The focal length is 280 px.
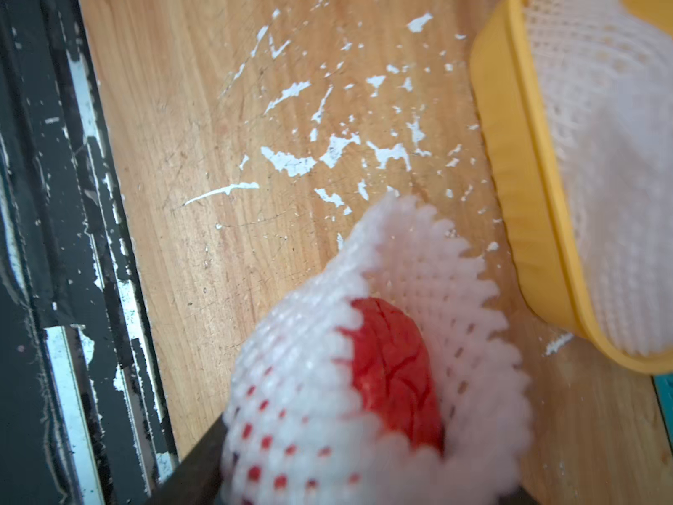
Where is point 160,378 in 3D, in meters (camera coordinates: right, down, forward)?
(-0.120, 0.080, 0.196)

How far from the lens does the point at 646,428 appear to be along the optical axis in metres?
0.233

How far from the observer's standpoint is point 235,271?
199 millimetres

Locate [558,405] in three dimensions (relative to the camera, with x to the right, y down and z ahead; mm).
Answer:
(177, 113, 225)

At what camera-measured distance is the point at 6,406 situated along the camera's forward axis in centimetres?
18.7

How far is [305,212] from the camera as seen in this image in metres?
0.203

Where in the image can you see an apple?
[391, 367]

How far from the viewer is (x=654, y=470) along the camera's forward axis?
23.5 centimetres

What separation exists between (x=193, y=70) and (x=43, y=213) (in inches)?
5.22

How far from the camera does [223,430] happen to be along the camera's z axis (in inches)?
2.97

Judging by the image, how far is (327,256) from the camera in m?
0.205

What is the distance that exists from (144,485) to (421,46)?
0.349 metres

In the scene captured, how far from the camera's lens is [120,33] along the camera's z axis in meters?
0.189

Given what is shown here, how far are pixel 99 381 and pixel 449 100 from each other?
308mm

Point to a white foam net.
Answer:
(316,350)

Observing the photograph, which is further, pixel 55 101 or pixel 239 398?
pixel 55 101

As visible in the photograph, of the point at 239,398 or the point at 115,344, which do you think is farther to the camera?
the point at 115,344

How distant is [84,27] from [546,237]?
32.0 cm
